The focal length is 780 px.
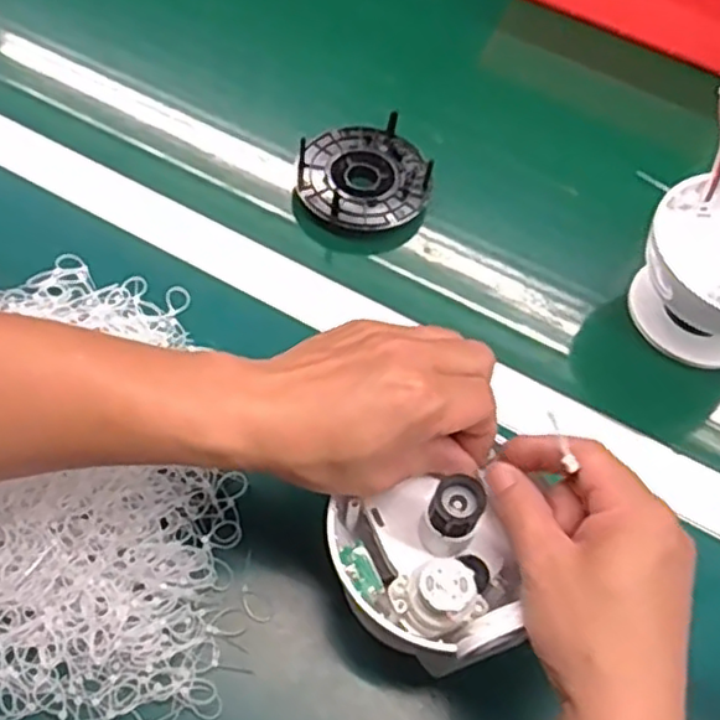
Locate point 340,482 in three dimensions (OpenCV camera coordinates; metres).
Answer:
(-0.010, 0.058, 0.363)

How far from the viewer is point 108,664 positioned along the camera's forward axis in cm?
39.7

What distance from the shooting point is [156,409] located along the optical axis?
0.341 meters

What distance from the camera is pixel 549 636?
322 millimetres

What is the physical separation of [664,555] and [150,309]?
1.143ft

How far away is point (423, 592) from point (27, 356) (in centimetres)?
20.5

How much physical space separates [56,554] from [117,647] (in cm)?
6.0

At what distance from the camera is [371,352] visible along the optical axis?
364 mm

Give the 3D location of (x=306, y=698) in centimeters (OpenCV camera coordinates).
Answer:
(-2.9, 18.0, 40.6)

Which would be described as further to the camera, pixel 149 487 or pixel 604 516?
pixel 149 487

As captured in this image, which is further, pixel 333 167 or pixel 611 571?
pixel 333 167

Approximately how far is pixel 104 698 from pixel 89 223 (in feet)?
1.058

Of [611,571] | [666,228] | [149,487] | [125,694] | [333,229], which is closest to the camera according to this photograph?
[611,571]

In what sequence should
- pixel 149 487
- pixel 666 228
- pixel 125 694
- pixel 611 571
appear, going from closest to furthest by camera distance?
pixel 611 571, pixel 125 694, pixel 149 487, pixel 666 228

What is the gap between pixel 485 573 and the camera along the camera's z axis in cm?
38.4

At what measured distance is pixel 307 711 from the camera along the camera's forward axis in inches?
15.86

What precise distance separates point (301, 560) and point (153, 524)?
0.089 m

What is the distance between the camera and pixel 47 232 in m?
0.538

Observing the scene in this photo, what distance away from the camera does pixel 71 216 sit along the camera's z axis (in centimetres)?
54.9

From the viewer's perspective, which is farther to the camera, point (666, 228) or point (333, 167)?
point (333, 167)

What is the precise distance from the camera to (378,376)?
353mm

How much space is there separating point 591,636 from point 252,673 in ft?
0.619

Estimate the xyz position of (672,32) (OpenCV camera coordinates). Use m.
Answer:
(0.270, -0.285, 0.713)
